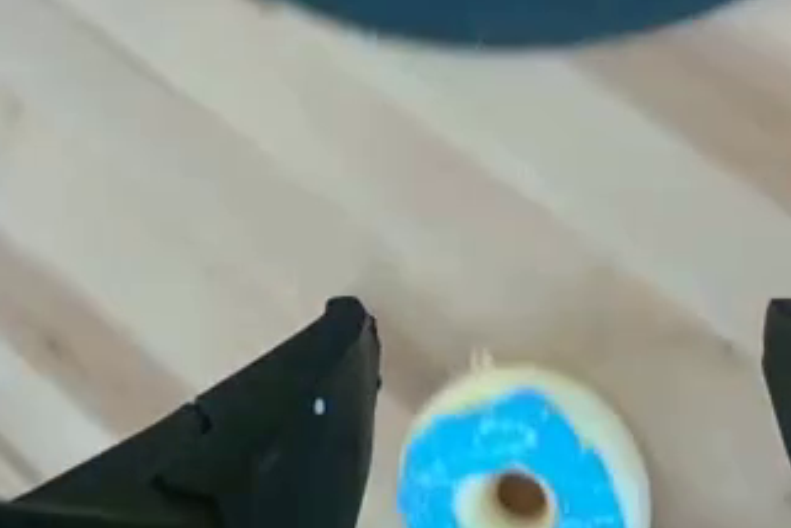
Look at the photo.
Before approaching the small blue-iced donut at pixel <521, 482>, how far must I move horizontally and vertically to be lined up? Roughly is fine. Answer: Move 0 cm left and 11 cm down to align with the small blue-iced donut at pixel <521, 482>.
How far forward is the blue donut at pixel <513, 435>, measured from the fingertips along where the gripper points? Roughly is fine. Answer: 10 cm ahead.
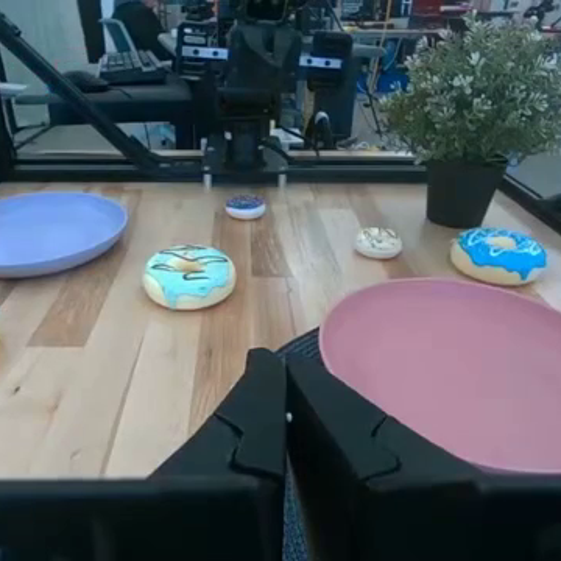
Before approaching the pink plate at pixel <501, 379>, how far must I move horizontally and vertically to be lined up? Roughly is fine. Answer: Move 17 cm right and 12 cm down to align with the pink plate.
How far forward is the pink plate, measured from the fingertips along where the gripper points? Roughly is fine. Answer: 20 cm ahead.
